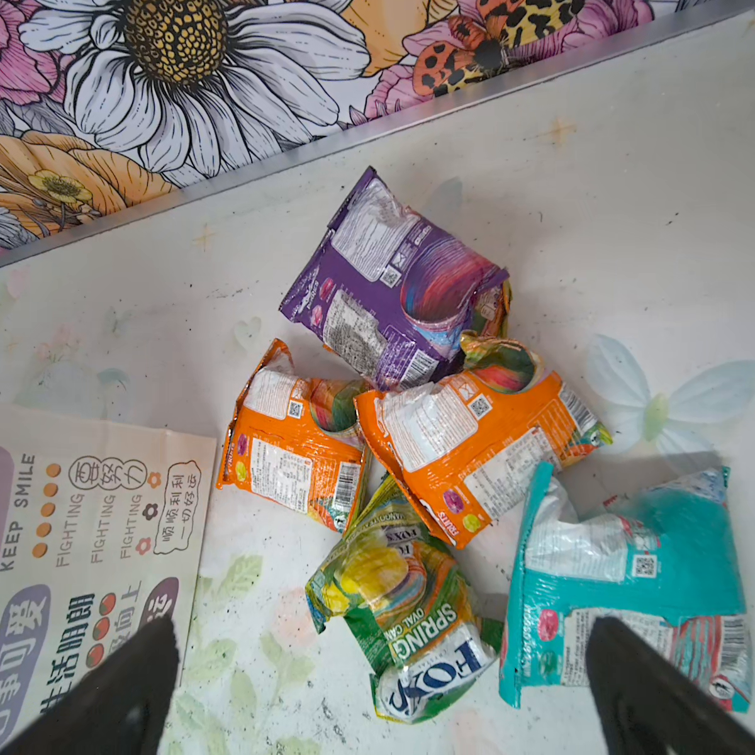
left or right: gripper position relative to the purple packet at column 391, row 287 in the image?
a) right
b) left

b

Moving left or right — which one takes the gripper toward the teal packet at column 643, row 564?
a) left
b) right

b

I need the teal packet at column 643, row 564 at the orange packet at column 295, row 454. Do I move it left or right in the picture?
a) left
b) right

a

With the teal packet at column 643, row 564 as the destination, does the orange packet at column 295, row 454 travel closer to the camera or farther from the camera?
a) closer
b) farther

a

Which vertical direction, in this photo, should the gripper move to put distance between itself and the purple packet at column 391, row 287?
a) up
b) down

b

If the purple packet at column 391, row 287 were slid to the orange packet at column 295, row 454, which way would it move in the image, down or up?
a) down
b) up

a

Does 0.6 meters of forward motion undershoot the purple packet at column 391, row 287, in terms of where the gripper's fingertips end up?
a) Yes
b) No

b

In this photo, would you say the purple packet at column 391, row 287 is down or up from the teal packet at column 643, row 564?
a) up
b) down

a

